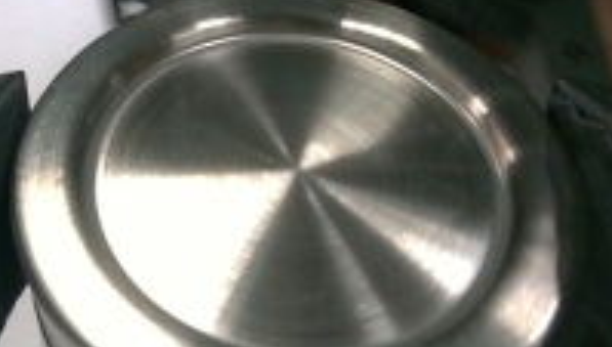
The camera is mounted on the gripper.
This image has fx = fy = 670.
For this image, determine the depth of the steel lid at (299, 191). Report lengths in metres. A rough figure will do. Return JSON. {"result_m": 0.08}
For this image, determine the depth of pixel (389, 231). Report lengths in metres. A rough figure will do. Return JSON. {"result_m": 0.08}
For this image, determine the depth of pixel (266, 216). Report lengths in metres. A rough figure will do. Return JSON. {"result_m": 0.08}
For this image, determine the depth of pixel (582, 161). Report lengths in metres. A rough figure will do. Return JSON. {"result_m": 0.10}
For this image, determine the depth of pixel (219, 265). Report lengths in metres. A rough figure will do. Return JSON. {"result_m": 0.08}
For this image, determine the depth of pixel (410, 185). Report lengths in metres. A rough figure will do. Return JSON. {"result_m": 0.09}
